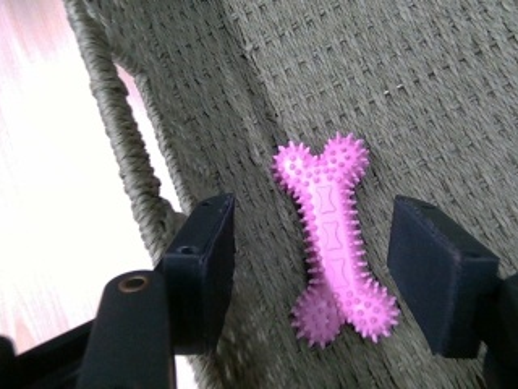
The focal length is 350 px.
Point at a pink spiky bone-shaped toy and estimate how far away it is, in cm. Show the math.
Position in the image: (343, 297)
Opposite edges: (325, 149), (346, 322)
Apparent size = √((346 - 325)² + (322 - 149)²) = 174 px
True size ≈ 9.5 cm
Depth = focal length × true size / apparent size = 350 × 9.5 / 174 = 19.1 cm
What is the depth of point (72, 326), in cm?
24.7
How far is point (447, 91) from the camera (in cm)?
22.1
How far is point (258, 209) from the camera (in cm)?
23.0
